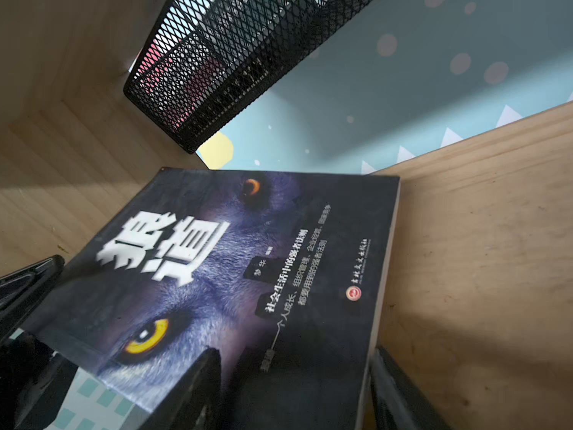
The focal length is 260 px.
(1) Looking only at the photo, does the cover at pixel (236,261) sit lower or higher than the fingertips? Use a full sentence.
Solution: In the photo, the cover at pixel (236,261) appears higher than the fingertips.
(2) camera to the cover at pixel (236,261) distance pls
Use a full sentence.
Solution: From the viewpoint of this photo, the cover is 5.6 inches away.
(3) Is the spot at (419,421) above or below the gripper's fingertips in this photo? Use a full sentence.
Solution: In the photo, the spot at (419,421) is below the gripper's fingertips.
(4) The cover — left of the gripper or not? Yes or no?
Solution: Yes
